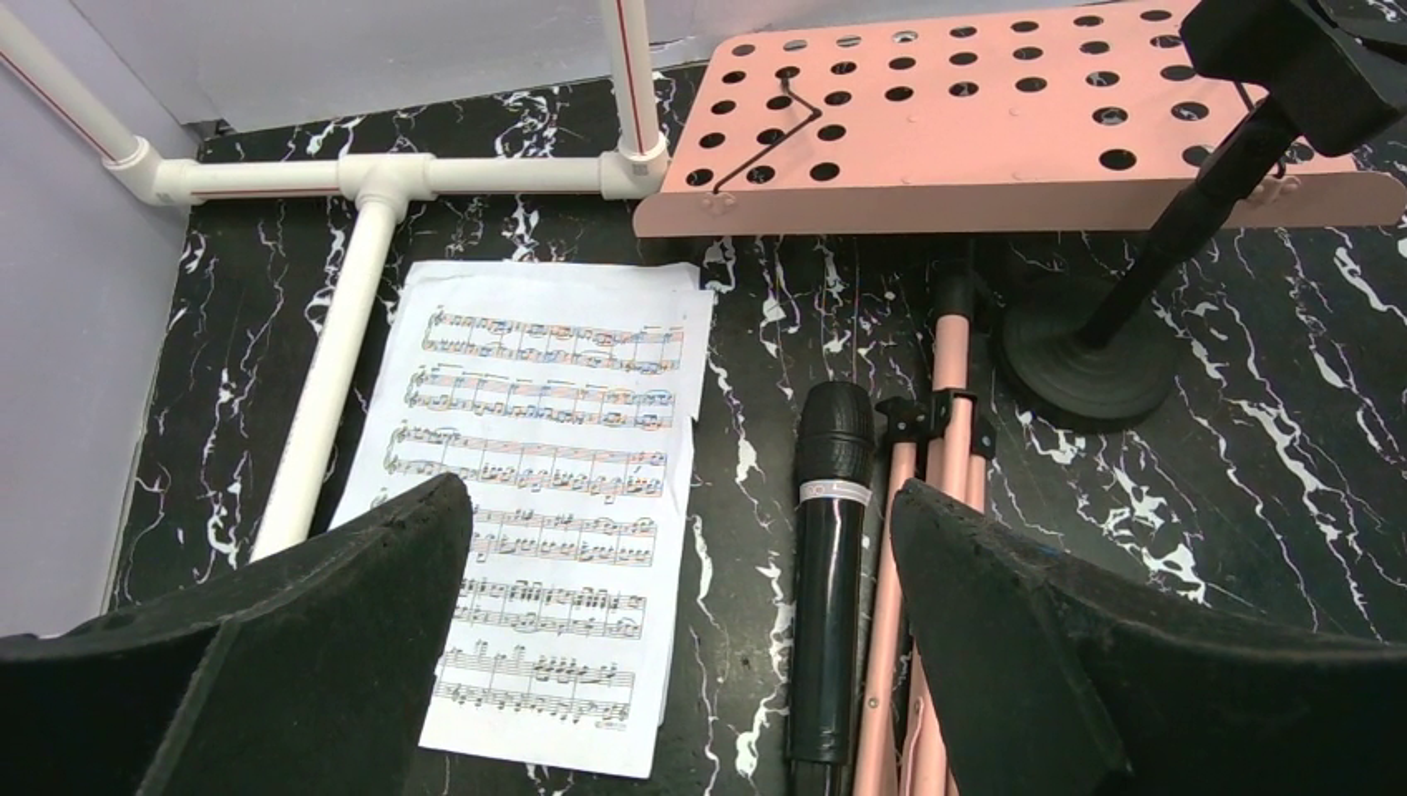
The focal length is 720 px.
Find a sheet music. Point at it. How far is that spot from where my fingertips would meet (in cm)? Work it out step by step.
Where the fingertips would meet: pixel (678, 490), depth ≈ 14.9 cm
Sheet music: pixel (540, 382), depth ≈ 46.4 cm
Ahead = object depth - fingertip depth = 46.4 - 14.9 = 31.5 cm
Right of the fingertips ≈ -9.5 cm
Down from the fingertips ≈ -3.2 cm
Straight-line distance = √(ahead² + right² + down²) = √(31.5² + (-9.5)² + (-3.2)²) = 33.1 cm
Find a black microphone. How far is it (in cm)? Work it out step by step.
Position in the image: (837, 418)
Edge pixels: (797, 587), (859, 591)
Apparent span = √((859 - 797)² + (591 - 587)²) = 62 px
Physical span ≈ 3.1 cm
Distance from the camera = focal length × physical span / apparent span = 720 × 3.1 / 62 = 36.0 cm
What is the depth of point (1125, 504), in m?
0.412
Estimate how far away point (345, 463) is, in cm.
44.6
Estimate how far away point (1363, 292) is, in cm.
46.7
